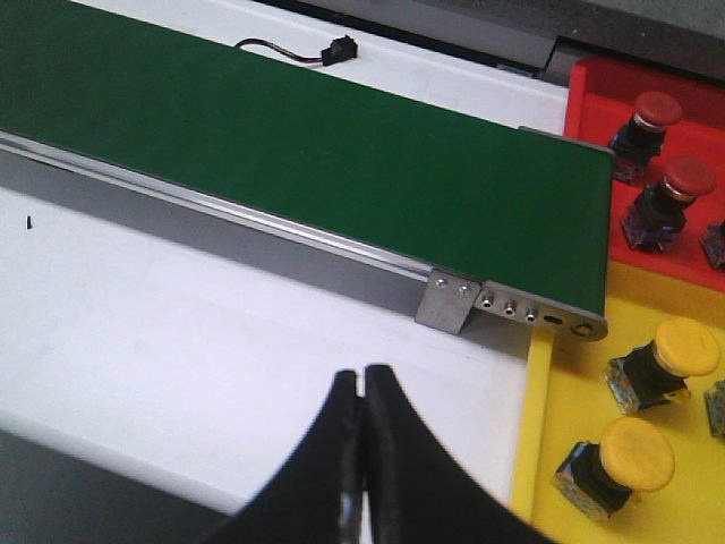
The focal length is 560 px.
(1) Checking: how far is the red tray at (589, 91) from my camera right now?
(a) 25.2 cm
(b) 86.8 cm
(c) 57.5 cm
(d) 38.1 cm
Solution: c
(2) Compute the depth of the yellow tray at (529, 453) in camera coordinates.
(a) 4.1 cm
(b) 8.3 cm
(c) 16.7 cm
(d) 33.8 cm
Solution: d
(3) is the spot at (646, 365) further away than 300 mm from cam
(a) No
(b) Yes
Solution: b
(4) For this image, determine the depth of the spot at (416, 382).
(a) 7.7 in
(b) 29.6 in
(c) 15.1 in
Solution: c
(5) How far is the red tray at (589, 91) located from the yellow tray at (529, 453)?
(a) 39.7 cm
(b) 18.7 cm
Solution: a
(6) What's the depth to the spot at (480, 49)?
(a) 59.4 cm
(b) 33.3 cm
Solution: a
